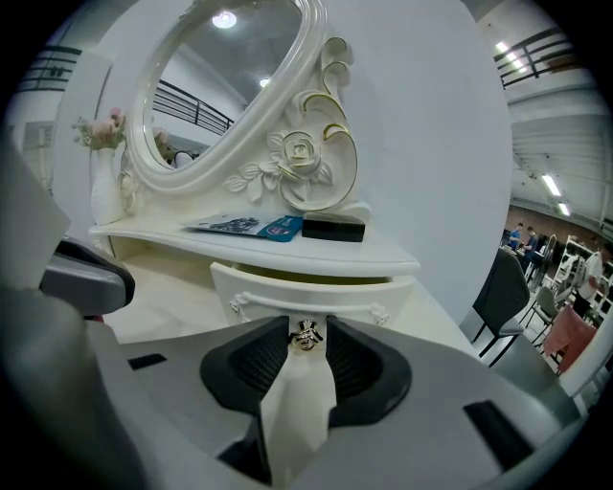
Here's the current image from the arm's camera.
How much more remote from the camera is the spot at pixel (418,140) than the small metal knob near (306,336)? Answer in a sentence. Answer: Behind the small metal knob near (306,336), at a greater camera distance, sits the spot at pixel (418,140), by 87 mm.
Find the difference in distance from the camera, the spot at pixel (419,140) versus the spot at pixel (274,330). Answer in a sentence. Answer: The distance from the camera to the spot at pixel (419,140) exceeds that to the spot at pixel (274,330) by 103 mm.
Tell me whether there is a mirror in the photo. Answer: Yes, there is a mirror in a pale, curved frame.
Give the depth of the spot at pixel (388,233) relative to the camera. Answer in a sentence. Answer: Relative to the camera, the spot at pixel (388,233) sits at a depth of 253 mm.
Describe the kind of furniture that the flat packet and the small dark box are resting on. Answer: They are resting on the top of a white, ornate dressing table.
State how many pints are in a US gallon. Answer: There are eight pints in a US gallon.
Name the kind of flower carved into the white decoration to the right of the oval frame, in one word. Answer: Rose
